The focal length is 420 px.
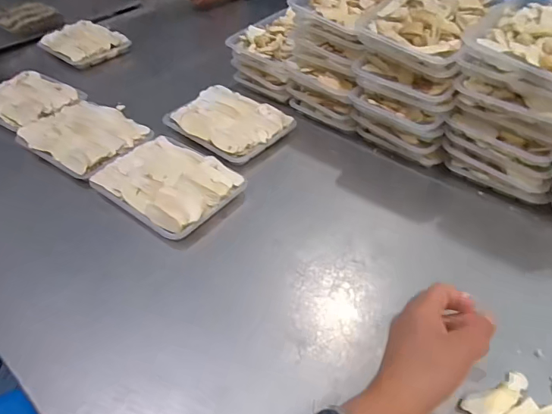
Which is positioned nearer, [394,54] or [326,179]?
[394,54]

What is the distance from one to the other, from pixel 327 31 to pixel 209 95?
231 mm

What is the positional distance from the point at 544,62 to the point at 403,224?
9.06 inches

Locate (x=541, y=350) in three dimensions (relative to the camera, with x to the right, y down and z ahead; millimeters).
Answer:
(248, 134, 395)

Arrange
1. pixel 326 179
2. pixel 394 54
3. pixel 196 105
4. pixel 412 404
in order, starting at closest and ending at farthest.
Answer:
1. pixel 412 404
2. pixel 394 54
3. pixel 326 179
4. pixel 196 105

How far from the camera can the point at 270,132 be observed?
63.6 centimetres

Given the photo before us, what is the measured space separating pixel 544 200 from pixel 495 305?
174 mm

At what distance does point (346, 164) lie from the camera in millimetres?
615

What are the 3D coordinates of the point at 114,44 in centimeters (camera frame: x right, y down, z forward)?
(-35.8, -36.0, 93.7)

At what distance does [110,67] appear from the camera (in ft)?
3.002

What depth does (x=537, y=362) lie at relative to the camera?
38.8cm

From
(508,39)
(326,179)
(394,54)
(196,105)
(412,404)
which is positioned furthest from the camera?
(196,105)

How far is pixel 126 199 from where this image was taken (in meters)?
0.548

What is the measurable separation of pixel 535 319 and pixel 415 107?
28.8 centimetres

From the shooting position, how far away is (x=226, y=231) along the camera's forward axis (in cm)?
53.6

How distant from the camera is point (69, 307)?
46.4 centimetres

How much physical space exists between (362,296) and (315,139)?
28.8cm

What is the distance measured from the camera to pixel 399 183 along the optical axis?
582mm

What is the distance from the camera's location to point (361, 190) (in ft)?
1.903

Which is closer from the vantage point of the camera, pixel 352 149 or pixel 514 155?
pixel 514 155

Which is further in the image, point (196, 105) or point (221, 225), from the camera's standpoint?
point (196, 105)

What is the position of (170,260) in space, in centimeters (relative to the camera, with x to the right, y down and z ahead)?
(-12.7, 6.4, 50.9)

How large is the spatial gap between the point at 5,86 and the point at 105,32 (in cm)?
27.9
